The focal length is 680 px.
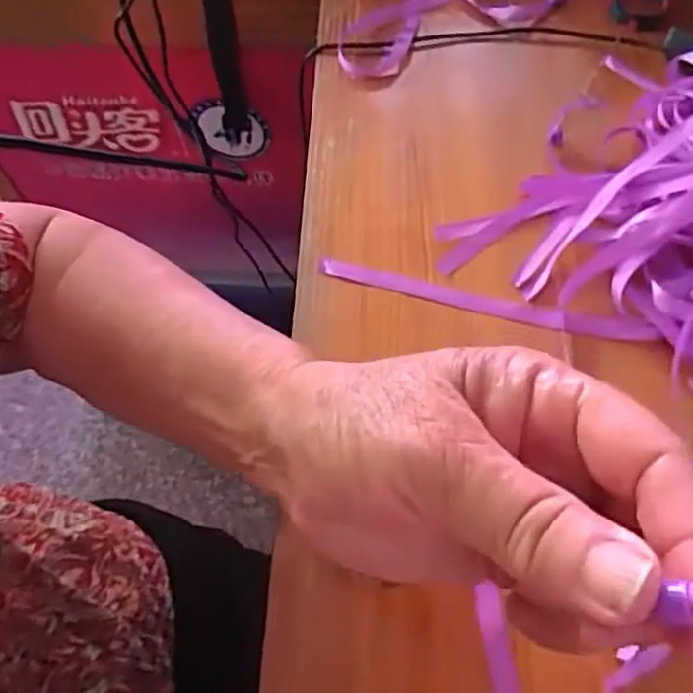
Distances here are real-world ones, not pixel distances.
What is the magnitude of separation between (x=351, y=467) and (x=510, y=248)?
0.22m

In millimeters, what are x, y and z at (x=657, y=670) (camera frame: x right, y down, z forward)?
(117, 120, 262)

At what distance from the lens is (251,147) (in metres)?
0.71

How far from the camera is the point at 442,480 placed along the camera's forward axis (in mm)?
161

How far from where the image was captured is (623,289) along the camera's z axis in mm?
327

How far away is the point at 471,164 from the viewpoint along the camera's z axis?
1.325 feet

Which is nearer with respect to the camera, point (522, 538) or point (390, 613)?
point (522, 538)

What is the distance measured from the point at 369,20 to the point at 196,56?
0.758 feet

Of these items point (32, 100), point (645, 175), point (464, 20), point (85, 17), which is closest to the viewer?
point (645, 175)

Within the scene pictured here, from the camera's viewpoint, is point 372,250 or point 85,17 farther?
point 85,17

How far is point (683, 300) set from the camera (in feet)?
1.03

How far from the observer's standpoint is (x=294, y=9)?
577 mm

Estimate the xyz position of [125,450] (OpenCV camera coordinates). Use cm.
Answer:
(-34.6, 15.7, 113.6)

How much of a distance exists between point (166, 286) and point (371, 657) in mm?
171

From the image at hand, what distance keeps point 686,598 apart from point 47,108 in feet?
2.52

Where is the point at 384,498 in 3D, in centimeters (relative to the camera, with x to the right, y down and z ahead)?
(1.0, 3.6, 17.3)

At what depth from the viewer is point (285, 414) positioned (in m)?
0.20

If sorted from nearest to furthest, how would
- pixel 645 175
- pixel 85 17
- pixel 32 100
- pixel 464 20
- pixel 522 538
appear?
pixel 522 538, pixel 645 175, pixel 464 20, pixel 85 17, pixel 32 100

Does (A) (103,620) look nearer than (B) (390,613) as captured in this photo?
No

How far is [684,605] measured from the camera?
136mm

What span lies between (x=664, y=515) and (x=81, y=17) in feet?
2.16

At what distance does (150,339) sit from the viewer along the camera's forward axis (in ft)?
0.89

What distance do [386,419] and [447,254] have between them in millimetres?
210
